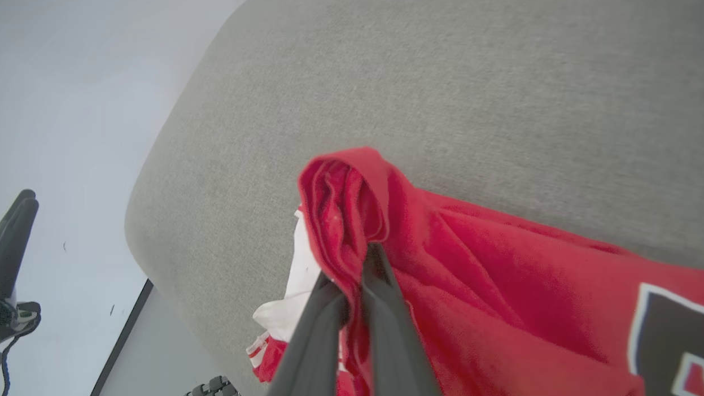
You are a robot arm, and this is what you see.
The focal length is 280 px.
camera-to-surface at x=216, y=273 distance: 0.281 meters
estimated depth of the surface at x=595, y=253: 0.121 meters
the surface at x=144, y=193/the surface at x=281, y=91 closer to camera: the surface at x=281, y=91
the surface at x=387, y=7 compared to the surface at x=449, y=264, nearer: the surface at x=449, y=264
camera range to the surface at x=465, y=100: 0.197 meters
